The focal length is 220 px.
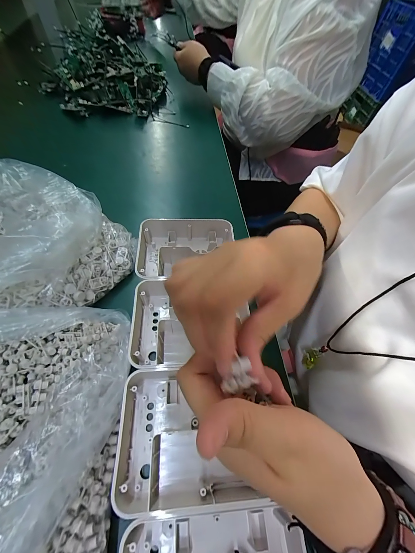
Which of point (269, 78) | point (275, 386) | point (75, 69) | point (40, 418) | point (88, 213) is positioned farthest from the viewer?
point (75, 69)

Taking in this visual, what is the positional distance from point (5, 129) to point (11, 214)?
739 mm

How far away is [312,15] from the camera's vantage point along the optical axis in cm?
39.1

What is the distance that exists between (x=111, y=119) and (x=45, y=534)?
652 mm

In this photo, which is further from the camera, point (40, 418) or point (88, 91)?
point (88, 91)

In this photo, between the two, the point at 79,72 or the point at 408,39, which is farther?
the point at 408,39

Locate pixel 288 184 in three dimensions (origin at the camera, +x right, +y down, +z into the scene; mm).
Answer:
(246, -278, 676)

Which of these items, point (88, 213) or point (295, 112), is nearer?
point (88, 213)

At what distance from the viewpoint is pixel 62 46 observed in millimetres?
569

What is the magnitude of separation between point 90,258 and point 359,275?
28.1 cm

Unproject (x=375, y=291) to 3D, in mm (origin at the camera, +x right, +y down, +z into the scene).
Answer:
(120, 11, 160)

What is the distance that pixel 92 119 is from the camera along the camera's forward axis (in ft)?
1.640

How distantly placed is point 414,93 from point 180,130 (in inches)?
17.85

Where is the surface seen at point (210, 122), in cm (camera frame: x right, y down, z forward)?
(0.7, -38.4, 55.5)

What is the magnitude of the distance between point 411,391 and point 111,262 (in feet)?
0.981

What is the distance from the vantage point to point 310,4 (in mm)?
388

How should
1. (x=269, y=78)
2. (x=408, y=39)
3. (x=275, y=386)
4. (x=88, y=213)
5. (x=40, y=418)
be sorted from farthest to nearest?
1. (x=408, y=39)
2. (x=269, y=78)
3. (x=88, y=213)
4. (x=40, y=418)
5. (x=275, y=386)

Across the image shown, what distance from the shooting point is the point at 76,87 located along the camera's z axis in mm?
507

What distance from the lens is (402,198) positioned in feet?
0.514

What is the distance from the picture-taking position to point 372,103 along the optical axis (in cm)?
153.4

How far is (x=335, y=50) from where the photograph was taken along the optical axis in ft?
1.362

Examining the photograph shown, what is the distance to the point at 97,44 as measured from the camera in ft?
1.808

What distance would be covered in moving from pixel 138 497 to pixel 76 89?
73.0cm
